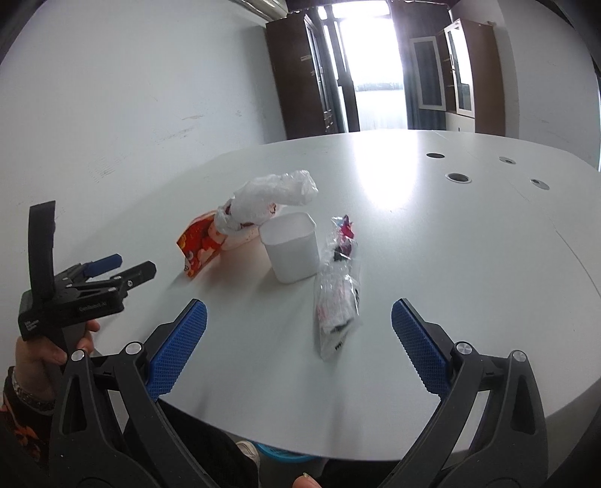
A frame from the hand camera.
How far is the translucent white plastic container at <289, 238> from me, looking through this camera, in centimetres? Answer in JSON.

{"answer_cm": 23.9}

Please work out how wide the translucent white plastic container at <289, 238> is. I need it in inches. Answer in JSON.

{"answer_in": 2.1}

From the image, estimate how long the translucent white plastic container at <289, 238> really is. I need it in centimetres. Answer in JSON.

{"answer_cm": 7.7}

